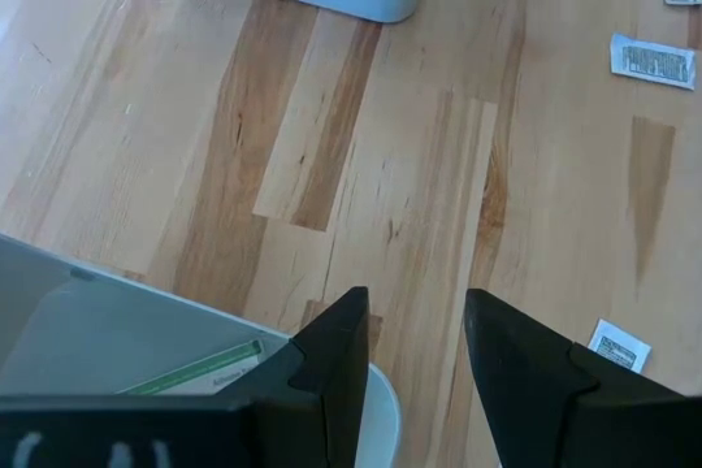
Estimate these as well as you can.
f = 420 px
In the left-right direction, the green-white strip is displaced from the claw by eight centimetres to the left.
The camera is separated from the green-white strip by twenty-two centimetres.
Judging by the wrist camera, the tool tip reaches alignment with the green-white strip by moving down.
